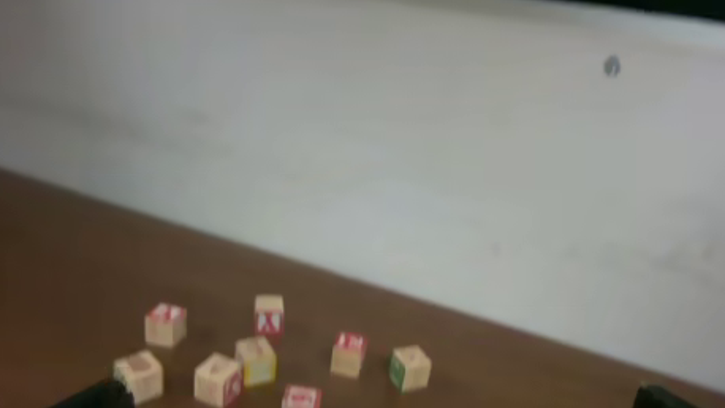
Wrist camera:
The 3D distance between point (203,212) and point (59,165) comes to 298 millimeters.
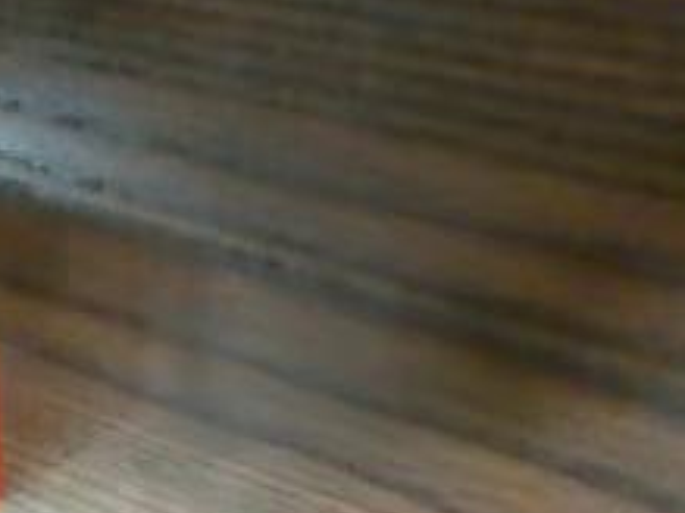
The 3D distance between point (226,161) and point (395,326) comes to 22 millimeters.
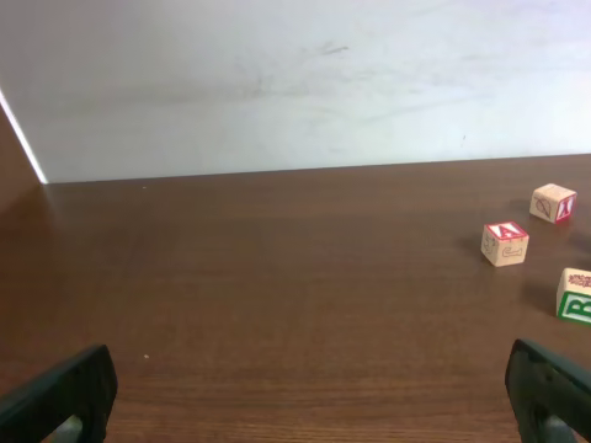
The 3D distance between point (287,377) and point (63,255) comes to 347 millimeters.
